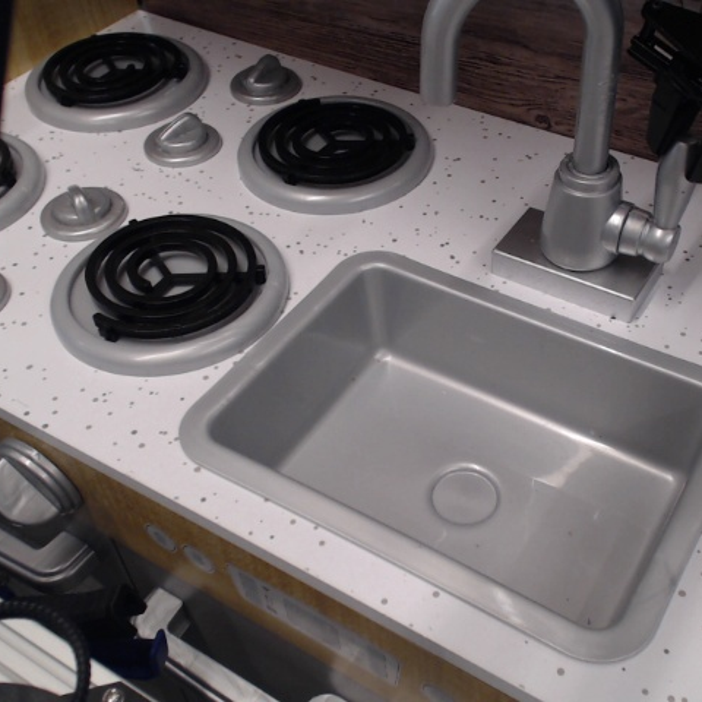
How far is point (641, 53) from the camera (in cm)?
43.7
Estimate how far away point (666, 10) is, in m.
0.419
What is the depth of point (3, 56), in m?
0.129
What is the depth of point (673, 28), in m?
0.415
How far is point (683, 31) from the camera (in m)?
0.415
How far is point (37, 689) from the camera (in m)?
0.262
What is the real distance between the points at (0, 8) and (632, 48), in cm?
36.3
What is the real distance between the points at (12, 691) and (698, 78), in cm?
37.7
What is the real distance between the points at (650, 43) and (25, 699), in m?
0.378
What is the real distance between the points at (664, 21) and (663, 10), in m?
0.006
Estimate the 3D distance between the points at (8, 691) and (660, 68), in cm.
37.5
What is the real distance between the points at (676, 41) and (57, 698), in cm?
36.2
